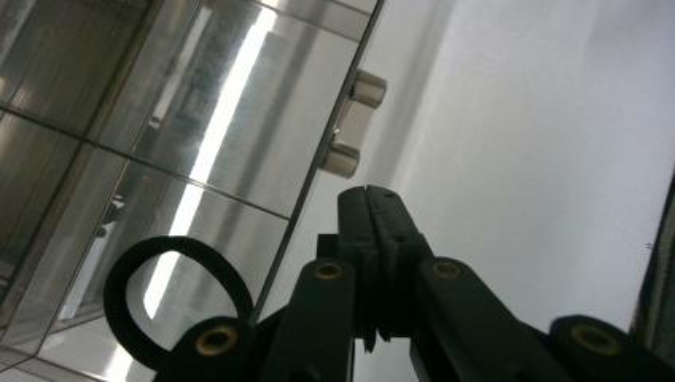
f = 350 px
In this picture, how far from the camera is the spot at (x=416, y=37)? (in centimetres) 20.0 centimetres
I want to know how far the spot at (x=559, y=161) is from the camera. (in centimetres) 18.9 centimetres
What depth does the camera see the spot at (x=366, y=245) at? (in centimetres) 8.3 centimetres
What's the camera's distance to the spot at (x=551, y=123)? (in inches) 7.6 inches
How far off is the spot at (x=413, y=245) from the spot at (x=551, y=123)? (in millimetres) 161 millimetres
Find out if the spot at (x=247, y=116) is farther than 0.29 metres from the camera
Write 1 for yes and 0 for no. 0
